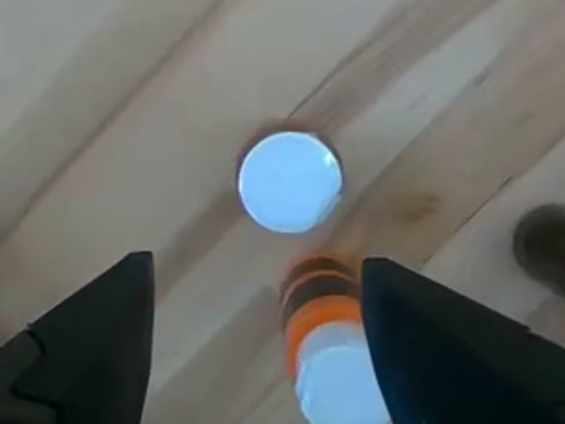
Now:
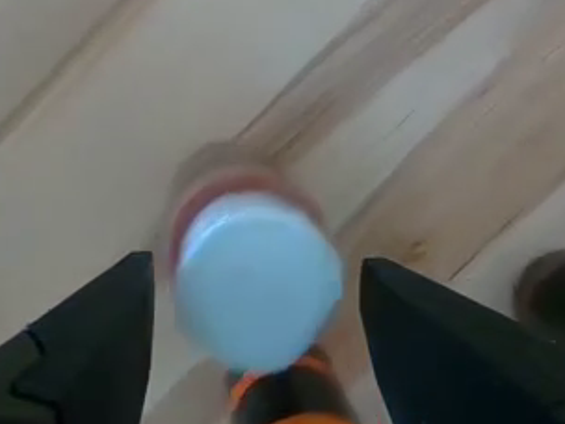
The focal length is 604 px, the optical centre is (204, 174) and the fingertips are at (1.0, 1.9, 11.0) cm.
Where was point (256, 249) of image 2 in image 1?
[286, 164]
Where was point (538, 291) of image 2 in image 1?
[532, 235]
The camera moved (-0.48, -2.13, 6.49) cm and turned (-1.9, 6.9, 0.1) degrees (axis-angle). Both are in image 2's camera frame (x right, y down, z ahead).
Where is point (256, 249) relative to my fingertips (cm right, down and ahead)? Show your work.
In image 1: (286, 164)
Lens distortion: small
Without the rotation = (286, 164) rotated by (1.9, -6.9, -0.1) degrees = (213, 144)
Shift in y = 144 - 249 = -105 px
Pixels from centre = 144 - 174 = -30 px
Depth = (focal length * move down - pixels from centre * move ahead) / shift = (604 * (-2.13) - (-30) * 6.49) / (-105) = (-1286.52 - (-194.7)) / (-105) = -1091.82 / (-105) = 10.4 cm
Right of the camera = (x - centre x) * depth / focal length = (256 - 204) * 10.4 / 604 = 0.9 cm
Down from the camera = (y - centre y) * depth / focal length = (249 - 174) * 10.4 / 604 = 1.3 cm
From the fingertips = (right, down, depth) - fingertips = (0.9, 1.3, 10.4) - (1.0, 1.9, 11.0) = (-0.1, -0.6, -0.6) cm
If I closed now, would that point be between the fingertips? yes
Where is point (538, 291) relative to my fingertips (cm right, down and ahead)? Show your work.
In image 1: (532, 235)
Lens distortion: small
Without the rotation = (532, 235) rotated by (1.9, -6.9, -0.1) degrees = (443, 212)
Shift in x = 443 - 538 = -95 px
Pixels from centre = 443 - 204 = 239 px
Depth = (focal length * move right - pixels from centre * move ahead) / shift = (604 * (-0.48) - 239 * 6.49) / (-95) = (-289.92 - 1551.11) / (-95) = -1841.03 / (-95) = 19.4 cm
Right of the camera = (x - centre x) * depth / focal length = (538 - 204) * 19.4 / 604 = 10.7 cm
Down from the camera = (y - centre y) * depth / focal length = (291 - 174) * 19.4 / 604 = 3.8 cm
From the fingertips = (right, down, depth) - fingertips = (10.7, 3.8, 19.4) - (1.0, 1.9, 11.0) = (9.7, 1.9, 8.4) cm
If I closed now, would that point be between the fingertips? no
